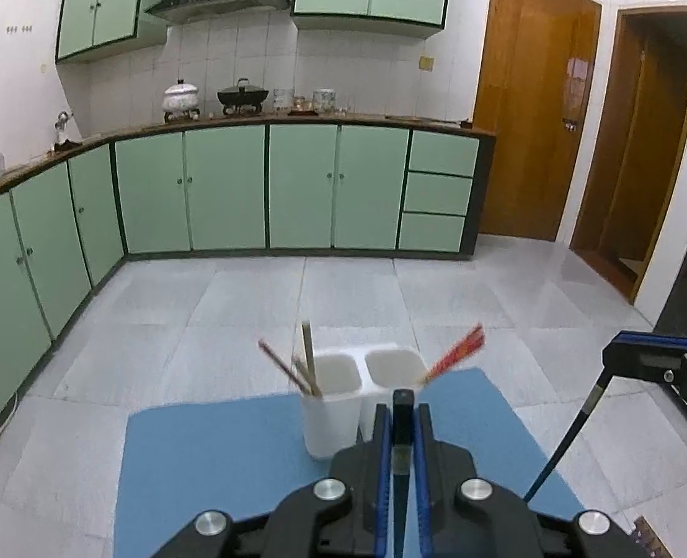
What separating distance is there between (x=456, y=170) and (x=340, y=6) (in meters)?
1.13

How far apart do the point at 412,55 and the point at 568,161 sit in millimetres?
1426

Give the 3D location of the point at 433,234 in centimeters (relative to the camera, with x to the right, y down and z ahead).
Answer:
(51.5, -26.6, 215.4)

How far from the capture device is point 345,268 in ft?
6.86

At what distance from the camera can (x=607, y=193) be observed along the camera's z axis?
241.9 cm

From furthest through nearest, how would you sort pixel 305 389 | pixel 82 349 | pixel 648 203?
pixel 648 203 > pixel 82 349 > pixel 305 389

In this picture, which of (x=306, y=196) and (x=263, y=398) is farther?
(x=306, y=196)

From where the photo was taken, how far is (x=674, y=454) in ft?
2.91

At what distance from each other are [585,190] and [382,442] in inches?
119.90

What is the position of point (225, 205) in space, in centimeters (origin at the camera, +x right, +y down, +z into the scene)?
(-66.7, -41.9, 204.5)

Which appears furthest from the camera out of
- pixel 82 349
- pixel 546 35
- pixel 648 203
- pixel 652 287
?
pixel 648 203

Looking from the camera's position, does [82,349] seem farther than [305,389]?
Yes

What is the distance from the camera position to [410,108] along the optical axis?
2.32m

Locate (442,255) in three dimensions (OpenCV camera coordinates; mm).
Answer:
(587, -149, 2224)

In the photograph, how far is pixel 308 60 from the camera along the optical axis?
215.5 cm

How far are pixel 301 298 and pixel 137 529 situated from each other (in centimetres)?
147.5

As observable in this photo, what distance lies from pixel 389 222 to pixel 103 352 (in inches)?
63.23

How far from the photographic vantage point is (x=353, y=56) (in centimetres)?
215.0

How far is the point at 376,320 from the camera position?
5.405ft

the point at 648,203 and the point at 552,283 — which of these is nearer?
the point at 552,283

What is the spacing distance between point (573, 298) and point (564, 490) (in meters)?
1.86

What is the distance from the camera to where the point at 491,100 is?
227.7 centimetres

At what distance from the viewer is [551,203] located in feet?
8.64
